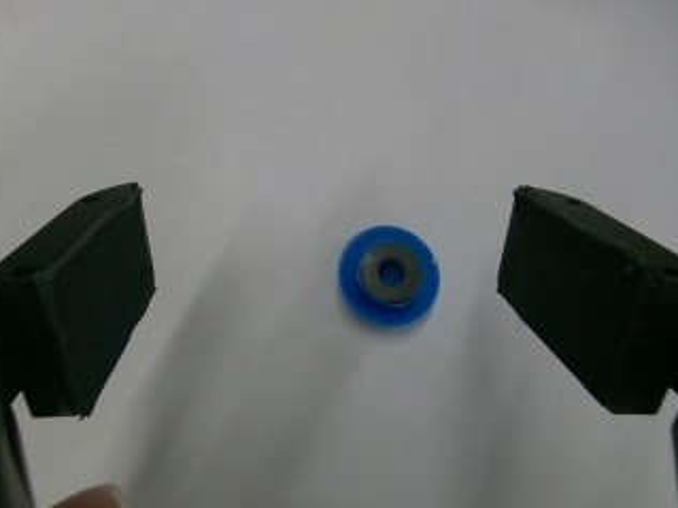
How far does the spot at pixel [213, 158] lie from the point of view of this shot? 142 mm
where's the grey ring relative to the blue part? The grey ring is in the centre of the blue part.
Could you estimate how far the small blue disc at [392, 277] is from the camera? 134 mm
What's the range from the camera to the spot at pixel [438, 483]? 124 mm
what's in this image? A round blue part with a grey ring and a hole in its middle sits on a plain pale surface, with two black gripper jaws at the sides and a fingertip at the bottom left.
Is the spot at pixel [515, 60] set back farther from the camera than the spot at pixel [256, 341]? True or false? true
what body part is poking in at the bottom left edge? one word finger
